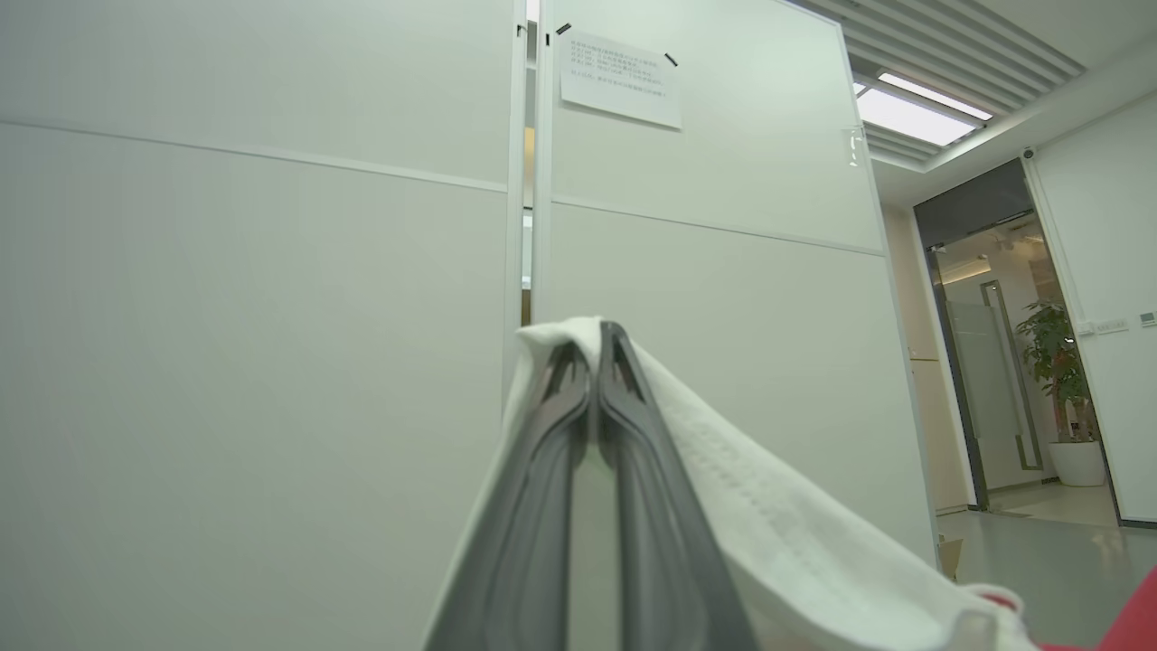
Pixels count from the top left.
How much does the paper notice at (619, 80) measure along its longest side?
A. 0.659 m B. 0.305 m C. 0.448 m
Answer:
B
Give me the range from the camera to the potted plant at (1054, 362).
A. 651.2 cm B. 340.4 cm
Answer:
B
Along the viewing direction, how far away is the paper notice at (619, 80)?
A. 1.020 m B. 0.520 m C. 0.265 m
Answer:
A
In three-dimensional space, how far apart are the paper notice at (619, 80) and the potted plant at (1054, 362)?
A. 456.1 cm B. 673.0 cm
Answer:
A
